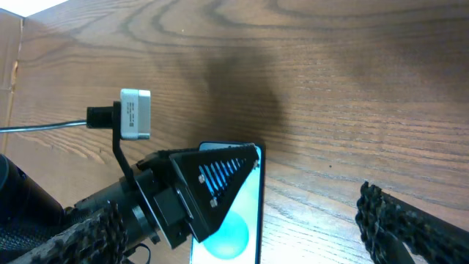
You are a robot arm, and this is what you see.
When you look at this picture and think about how far things are from the camera, which would you say is nearer, the white adapter or the phone?
The white adapter.
Estimate the true distance between the phone seen at (x=231, y=246) and the white adapter seen at (x=135, y=98).
19.3cm.
How long is the white adapter please?
4.2cm.
Looking at the white adapter, how wide is it?
2.2cm.
